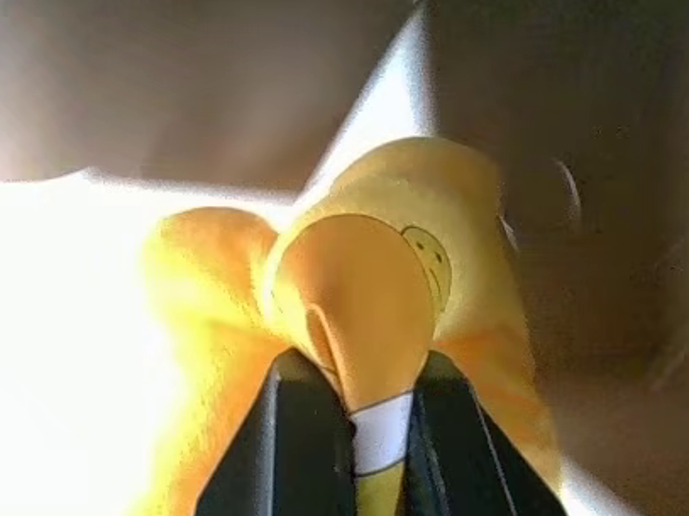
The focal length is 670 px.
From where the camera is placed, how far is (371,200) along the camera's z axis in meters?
0.102

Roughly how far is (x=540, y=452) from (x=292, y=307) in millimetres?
57

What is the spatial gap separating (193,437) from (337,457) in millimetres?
39

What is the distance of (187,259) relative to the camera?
111 millimetres

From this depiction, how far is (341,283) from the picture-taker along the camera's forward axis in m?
0.079

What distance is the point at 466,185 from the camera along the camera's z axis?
12.0 cm

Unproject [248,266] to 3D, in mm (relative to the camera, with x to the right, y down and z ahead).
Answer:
(-16, 2, 110)

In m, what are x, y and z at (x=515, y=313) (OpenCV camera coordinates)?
(0.031, 0.010, 0.124)

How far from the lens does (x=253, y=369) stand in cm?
9.9

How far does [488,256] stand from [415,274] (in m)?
0.038

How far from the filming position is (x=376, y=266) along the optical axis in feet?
0.267

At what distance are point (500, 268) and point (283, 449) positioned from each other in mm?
65

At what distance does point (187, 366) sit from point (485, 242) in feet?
0.179

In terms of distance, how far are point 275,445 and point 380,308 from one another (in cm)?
2.1

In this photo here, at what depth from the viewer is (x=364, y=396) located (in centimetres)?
7.5

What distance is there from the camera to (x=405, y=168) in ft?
0.384

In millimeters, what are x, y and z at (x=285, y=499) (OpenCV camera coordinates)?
(-6, 24, 63)

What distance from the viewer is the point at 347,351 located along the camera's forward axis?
0.249 feet
